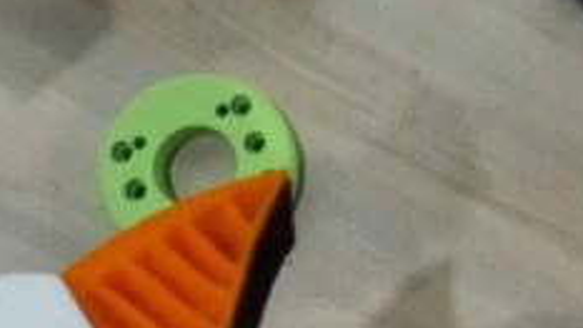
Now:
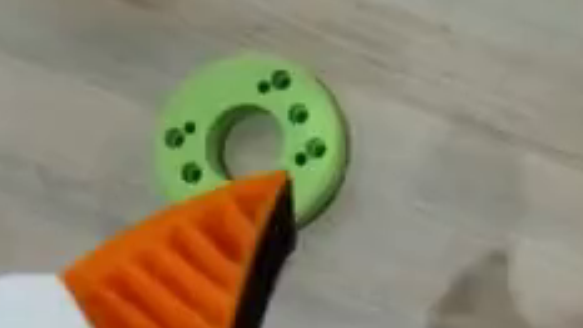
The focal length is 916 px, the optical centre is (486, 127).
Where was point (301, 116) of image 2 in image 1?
[257, 144]
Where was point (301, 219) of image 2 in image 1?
hidden
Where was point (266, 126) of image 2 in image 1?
[218, 150]
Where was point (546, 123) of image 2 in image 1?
[505, 182]
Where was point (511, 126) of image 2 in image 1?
[470, 180]
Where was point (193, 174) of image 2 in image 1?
[137, 191]
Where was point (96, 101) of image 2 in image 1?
[42, 101]
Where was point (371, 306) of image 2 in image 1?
out of view
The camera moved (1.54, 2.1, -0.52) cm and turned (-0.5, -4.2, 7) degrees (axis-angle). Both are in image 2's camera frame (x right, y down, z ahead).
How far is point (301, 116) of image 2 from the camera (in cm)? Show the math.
In image 1: (257, 144)
Lens distortion: small
Without the rotation = (257, 144) rotated by (0.5, 4.2, -7) degrees = (330, 159)
Disparity in y = 159 − 116 = 43 px
Pixels from centre = 159 − 127 = 32 px
Depth = (focal length × move down − pixels from centre × move ahead) / disparity = (916 × 2.1 − 32 × (-0.52)) / 43 = (1923.6 − (-16.64)) / 43 = 1940.24 / 43 = 45.1 cm
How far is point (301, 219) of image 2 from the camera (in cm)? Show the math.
In image 1: hidden, so can't triangulate
Depth ≈ 42.8 cm
